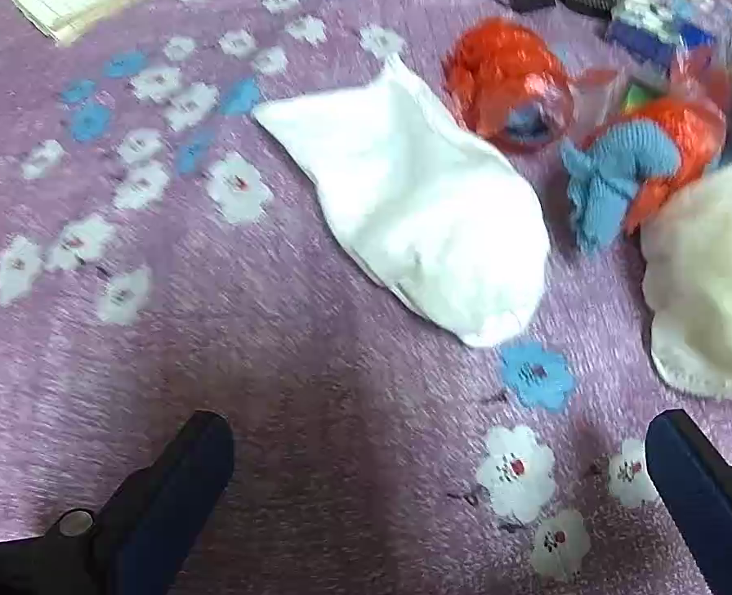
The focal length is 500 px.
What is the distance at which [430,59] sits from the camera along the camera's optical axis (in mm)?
212

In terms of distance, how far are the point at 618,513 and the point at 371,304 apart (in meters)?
0.092

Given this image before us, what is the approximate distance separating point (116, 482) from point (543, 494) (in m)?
0.113

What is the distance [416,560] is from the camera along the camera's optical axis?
11.1 centimetres

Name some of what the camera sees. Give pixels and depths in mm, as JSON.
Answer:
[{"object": "white sock", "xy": [414, 199], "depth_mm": 139}, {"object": "purple floral tablecloth", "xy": [300, 551], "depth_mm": 111}]

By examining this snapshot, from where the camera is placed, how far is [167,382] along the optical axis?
5.15 inches

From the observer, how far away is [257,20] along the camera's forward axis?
224mm

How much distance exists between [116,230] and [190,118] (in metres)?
0.058

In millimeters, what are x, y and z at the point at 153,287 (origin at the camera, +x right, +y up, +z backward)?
(-65, 2, -145)

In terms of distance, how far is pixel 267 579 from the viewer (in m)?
0.107

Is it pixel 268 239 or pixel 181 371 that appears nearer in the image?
pixel 181 371

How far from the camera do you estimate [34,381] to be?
0.127 m

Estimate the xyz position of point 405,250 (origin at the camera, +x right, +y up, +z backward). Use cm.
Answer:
(1.0, 1.3, -13.4)

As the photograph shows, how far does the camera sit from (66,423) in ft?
0.401

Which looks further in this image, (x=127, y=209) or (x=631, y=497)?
(x=127, y=209)

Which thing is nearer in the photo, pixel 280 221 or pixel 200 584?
pixel 200 584

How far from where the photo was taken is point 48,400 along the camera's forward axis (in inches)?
4.92

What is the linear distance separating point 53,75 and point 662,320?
0.283m
